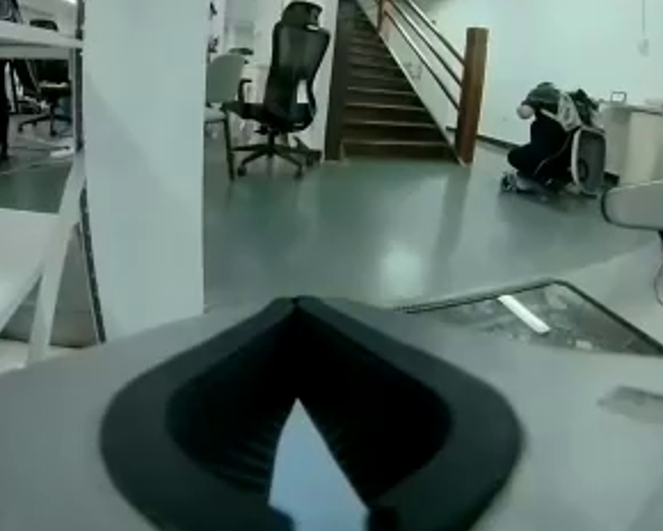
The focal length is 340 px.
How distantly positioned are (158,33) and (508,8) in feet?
15.34

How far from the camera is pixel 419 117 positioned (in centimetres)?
334.7

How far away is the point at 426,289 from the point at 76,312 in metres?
1.13

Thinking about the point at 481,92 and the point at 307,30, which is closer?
the point at 307,30

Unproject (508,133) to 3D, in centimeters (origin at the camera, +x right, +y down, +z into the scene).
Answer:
(226.6, -148.6, 391.9)

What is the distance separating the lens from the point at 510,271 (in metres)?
1.46

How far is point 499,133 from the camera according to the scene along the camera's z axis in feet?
13.32

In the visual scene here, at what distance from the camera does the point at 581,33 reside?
2.64m

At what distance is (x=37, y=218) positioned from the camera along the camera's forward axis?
63.6cm

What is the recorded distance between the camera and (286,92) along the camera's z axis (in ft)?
6.41

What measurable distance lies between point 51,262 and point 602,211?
2943 millimetres

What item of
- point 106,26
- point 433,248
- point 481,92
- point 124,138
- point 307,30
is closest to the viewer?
point 106,26

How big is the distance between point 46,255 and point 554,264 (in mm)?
1820

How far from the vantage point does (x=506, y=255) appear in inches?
62.05

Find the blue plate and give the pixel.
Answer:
(318,497)

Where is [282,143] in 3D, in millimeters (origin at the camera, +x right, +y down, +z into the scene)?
(-435, -1082, 2943)

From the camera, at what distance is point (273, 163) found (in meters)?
2.45

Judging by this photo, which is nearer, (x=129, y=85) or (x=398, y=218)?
(x=129, y=85)
